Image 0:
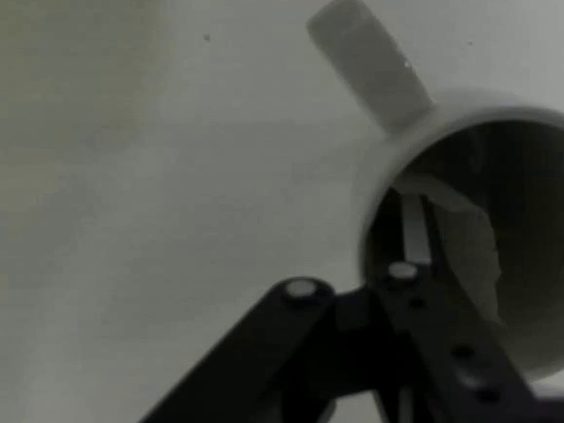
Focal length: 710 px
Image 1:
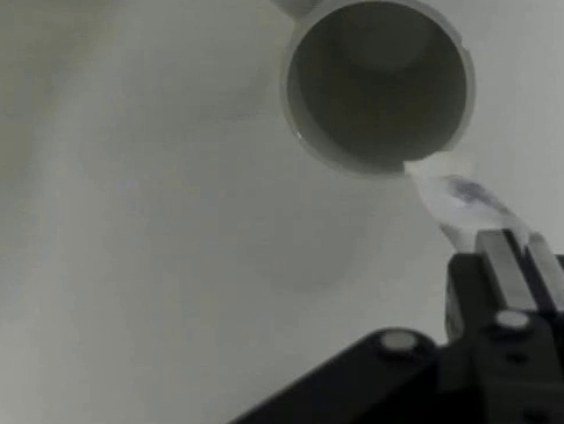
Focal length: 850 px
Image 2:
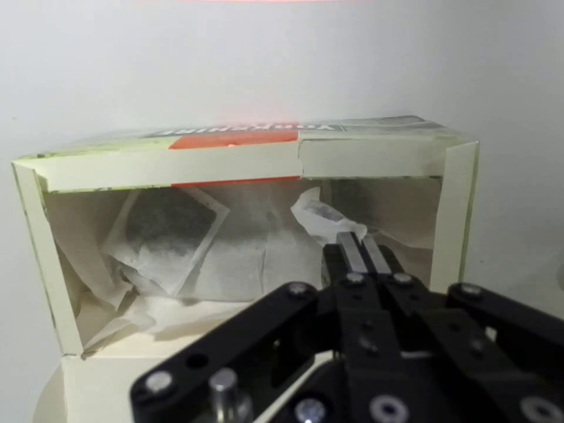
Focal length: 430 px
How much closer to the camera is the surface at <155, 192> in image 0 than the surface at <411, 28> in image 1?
86 mm

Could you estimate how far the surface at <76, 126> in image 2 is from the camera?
around 344 mm

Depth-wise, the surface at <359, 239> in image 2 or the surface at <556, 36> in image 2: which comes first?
the surface at <359, 239> in image 2

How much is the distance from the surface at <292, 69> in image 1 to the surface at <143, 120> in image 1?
around 143 mm

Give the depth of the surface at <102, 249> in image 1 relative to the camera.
around 465 mm

